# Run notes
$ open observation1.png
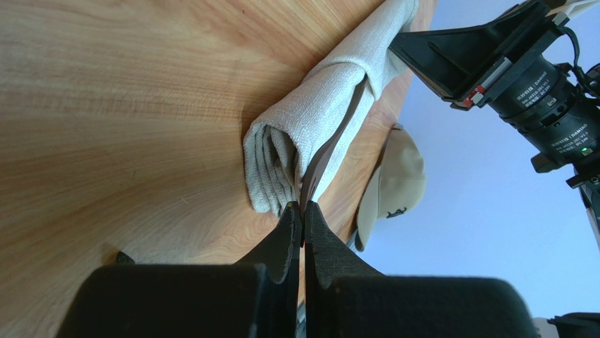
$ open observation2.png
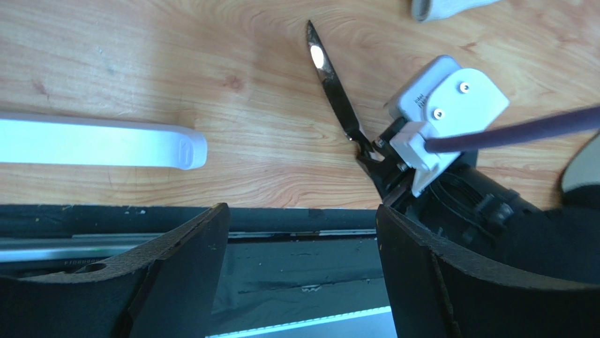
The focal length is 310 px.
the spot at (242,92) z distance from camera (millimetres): 260
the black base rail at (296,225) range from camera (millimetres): 349
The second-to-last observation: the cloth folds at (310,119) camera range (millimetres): 137
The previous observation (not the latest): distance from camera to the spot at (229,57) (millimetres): 110
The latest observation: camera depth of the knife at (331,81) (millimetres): 284
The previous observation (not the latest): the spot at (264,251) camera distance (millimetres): 87
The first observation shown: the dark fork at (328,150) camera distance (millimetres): 152
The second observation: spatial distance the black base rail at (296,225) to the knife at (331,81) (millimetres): 163
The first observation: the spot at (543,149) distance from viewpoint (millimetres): 292
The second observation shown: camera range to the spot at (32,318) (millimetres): 46
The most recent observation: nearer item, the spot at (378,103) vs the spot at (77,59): spot at (77,59)
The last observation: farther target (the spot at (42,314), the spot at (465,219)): spot at (465,219)
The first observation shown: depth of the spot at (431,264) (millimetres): 757
